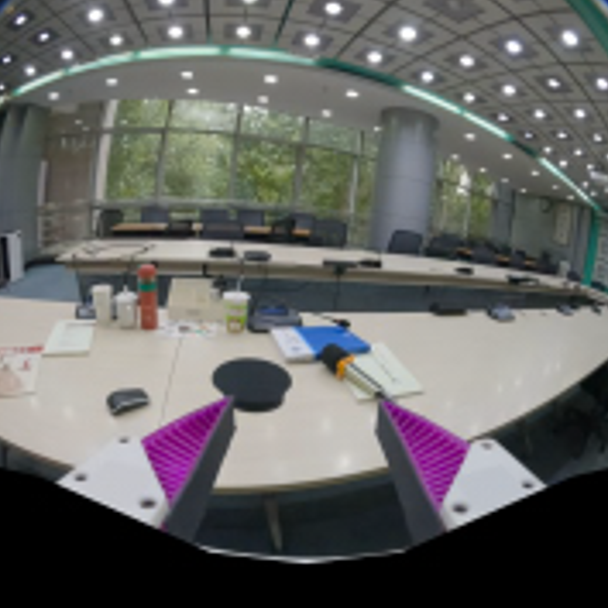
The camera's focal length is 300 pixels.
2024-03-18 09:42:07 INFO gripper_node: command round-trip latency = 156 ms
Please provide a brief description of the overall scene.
The photograph shows a spacious meeting room with long, pale tables, dark chairs and many ceiling lights. Large windows in the background look out onto green trees. Various items, including cups, papers and a round black object, rest on the nearest table in front of a two-fingered gripper.
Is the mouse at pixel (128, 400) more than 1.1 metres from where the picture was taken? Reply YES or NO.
NO.
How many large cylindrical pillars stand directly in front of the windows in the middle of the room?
One pillar.
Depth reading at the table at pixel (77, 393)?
0.56 metres.
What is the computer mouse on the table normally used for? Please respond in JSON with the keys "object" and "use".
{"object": "computer mouse", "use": "moving a pointer and selecting items on a computer screen"}
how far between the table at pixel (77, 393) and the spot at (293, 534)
1.07 metres.
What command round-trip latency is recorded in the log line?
The recorded command round-trip latency is 156 ms.
